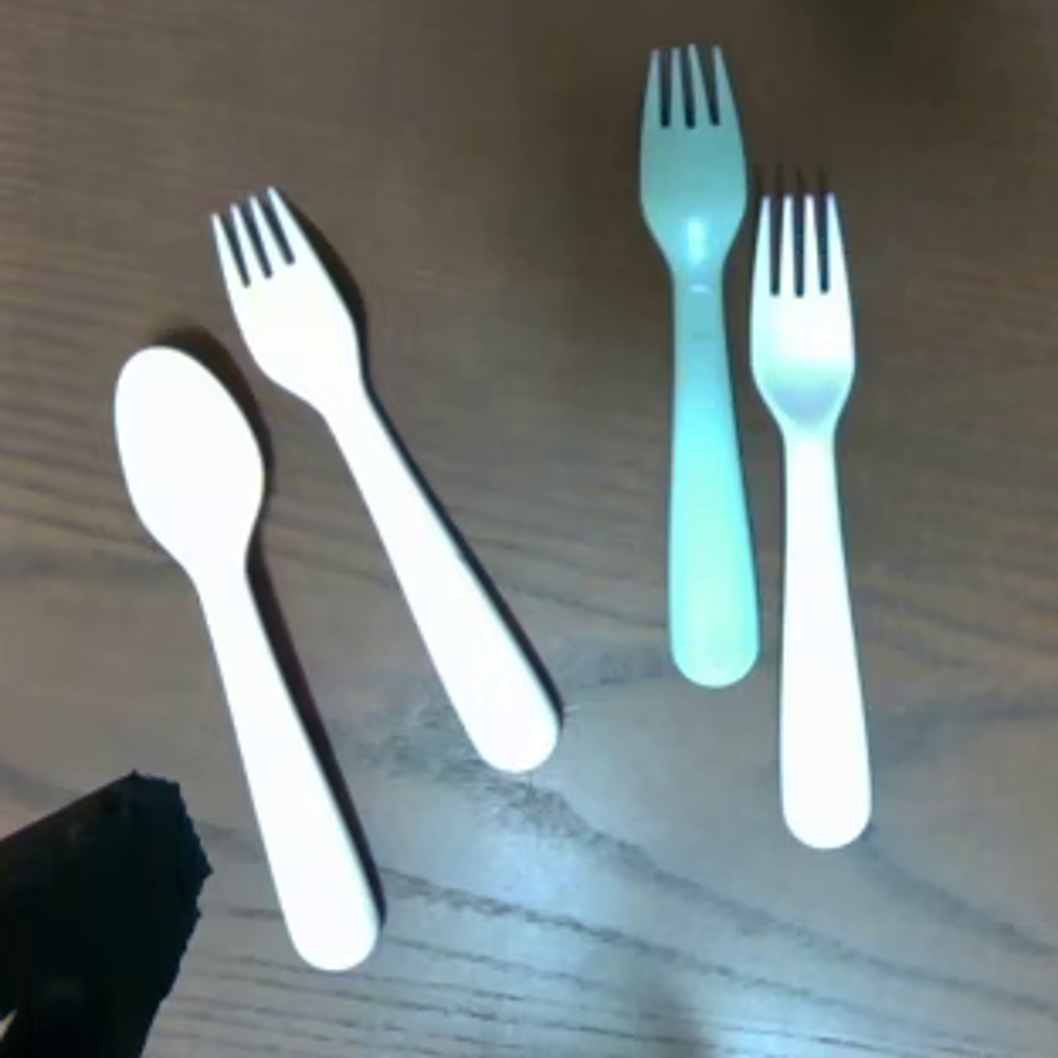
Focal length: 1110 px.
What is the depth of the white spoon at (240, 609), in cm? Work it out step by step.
Actual span ≈ 16.2 cm
Edge pixels: (153, 347), (358, 962)
Span in pixels = √((358 - 153)² + (962 - 347)²) = 648 px
Depth = focal length · actual span / span in pixels = 1110 · 16.2 / 648 = 27.8 cm
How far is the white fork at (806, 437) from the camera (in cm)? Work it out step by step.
Actual span ≈ 16.4 cm
Edge pixels: (797, 198), (822, 846)
Span in pixels = √((822 - 797)² + (846 - 198)²) = 648 px
Depth = focal length · actual span / span in pixels = 1110 · 16.4 / 648 = 28.1 cm
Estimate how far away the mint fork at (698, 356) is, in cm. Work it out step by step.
Actual span ≈ 16.0 cm
Edge pixels: (691, 49), (706, 683)
Span in pixels = √((706 - 691)² + (683 - 49)²) = 634 px
Depth = focal length · actual span / span in pixels = 1110 · 16.0 / 634 = 28.0 cm
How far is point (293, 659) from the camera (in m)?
0.279
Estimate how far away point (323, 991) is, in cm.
28.0
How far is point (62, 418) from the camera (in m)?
0.278
